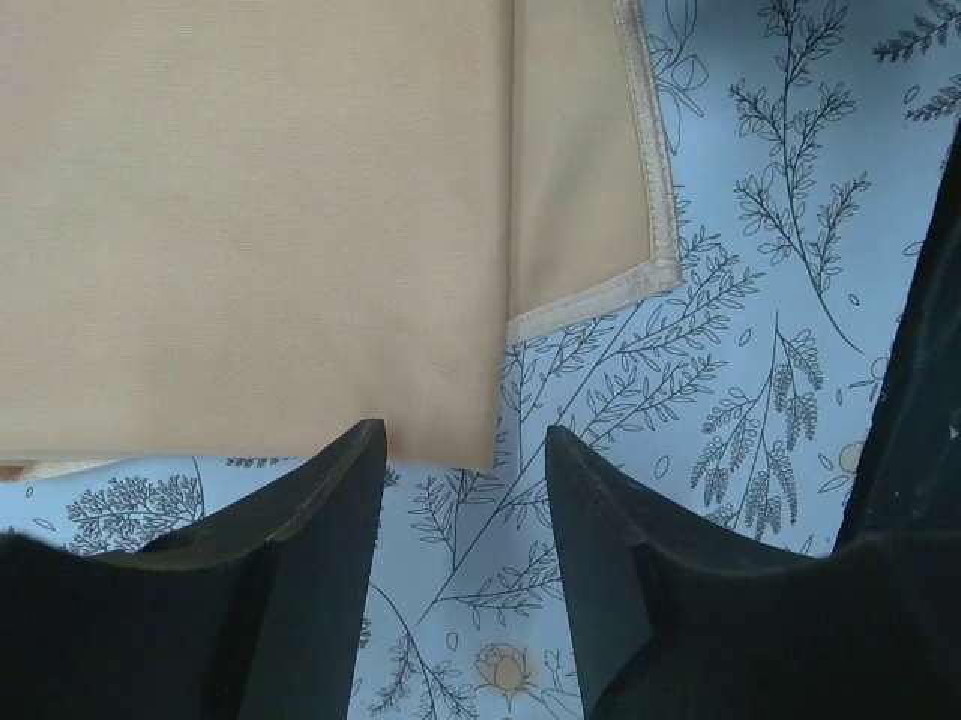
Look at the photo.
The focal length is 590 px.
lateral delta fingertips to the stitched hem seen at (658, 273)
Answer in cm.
5.7 centimetres right

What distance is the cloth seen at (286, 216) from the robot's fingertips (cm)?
7.9 centimetres

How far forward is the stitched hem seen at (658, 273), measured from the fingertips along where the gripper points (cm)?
5.0 centimetres

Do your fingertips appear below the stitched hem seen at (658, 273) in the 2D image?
yes

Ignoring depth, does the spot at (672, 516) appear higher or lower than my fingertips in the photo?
lower

